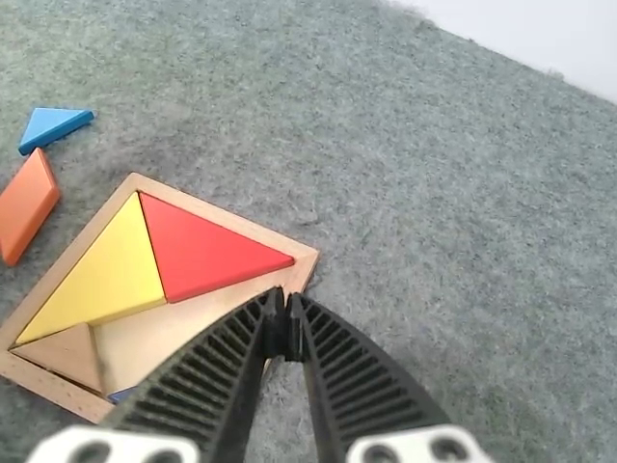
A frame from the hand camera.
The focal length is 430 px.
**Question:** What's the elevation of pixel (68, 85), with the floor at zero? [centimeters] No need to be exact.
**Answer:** 0 centimetres

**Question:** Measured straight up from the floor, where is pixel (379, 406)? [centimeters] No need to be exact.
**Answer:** 13 centimetres

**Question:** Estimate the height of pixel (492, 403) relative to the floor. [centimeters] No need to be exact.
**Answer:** 0 centimetres

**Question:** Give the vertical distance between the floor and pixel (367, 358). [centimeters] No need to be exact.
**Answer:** 12 centimetres

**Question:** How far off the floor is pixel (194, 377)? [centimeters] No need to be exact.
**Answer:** 13 centimetres

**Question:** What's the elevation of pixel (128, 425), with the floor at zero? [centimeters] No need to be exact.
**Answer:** 14 centimetres

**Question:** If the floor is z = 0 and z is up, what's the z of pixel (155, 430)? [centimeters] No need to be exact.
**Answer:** 14 centimetres

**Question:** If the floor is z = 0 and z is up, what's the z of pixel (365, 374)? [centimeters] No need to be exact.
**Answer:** 13 centimetres

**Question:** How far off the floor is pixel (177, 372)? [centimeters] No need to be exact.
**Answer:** 12 centimetres

